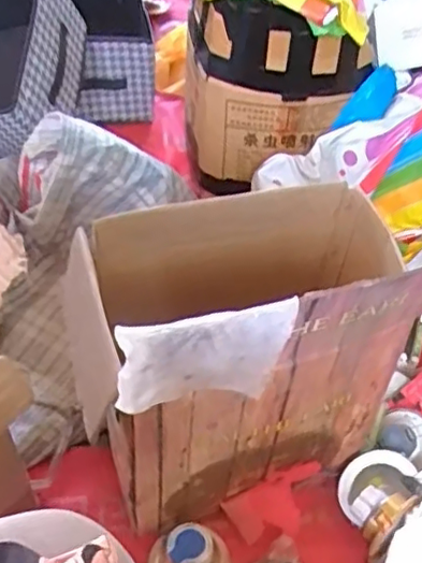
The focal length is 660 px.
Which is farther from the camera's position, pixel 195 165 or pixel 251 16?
pixel 195 165

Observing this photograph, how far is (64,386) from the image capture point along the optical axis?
991 millimetres

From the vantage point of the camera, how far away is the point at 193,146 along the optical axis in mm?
1355

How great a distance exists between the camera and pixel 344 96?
1.192 m

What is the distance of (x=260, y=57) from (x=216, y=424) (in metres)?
0.697

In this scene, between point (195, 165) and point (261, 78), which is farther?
point (195, 165)

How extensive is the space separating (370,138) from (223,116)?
0.272m

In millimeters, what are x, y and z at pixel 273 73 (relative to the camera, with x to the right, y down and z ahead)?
(106, -348, 1142)

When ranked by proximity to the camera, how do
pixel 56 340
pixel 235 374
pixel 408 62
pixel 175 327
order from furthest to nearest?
pixel 408 62 → pixel 56 340 → pixel 235 374 → pixel 175 327

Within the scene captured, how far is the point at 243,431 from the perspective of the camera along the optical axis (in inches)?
26.57

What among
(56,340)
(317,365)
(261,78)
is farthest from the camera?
(261,78)

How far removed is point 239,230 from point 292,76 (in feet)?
1.463

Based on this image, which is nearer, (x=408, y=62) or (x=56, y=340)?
(x=56, y=340)

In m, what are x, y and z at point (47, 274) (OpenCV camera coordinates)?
(-0.281, -0.010, 1.168)

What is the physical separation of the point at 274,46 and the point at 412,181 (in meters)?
0.351

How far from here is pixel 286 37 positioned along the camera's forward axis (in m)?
1.084

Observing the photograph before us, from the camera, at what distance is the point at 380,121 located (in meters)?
1.233

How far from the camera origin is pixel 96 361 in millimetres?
654

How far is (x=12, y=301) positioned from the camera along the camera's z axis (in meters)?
1.098

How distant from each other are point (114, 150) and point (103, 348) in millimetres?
453

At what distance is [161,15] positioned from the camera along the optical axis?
1.903 m

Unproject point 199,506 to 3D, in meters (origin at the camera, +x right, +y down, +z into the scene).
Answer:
(-0.015, 0.274, 0.791)

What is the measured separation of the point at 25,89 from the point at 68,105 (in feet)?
0.429
